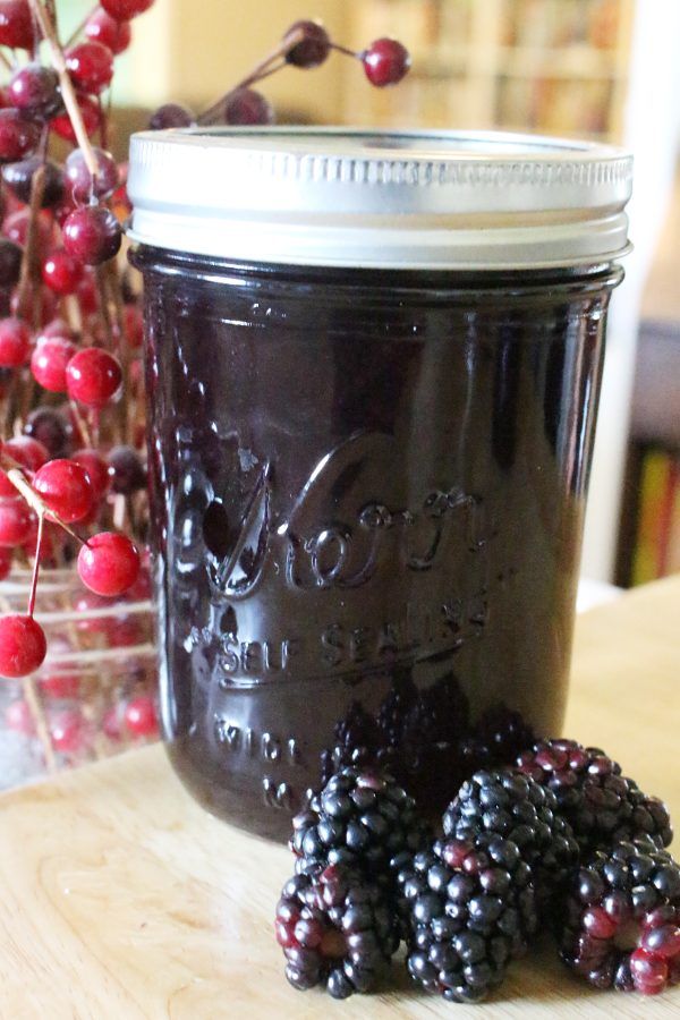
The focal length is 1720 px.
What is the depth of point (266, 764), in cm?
33.9
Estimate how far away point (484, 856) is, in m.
0.299
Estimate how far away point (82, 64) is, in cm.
34.3
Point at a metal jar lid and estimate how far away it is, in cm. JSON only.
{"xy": [380, 196], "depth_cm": 29.9}
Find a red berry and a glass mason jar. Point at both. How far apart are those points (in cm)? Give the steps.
Red berry: pixel (109, 563), depth ≈ 31.5 cm
Glass mason jar: pixel (367, 447), depth ≈ 31.3 cm
Gap across the image ≈ 5.2 cm
Depth gap = 31.5 − 31.3 = 0.2 cm
Straight-line distance = √(gap across the image² + depth gap²) = √(5.2² + 0.2²) = 5.2 cm
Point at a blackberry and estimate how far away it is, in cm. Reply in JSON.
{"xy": [466, 915], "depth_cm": 29.7}
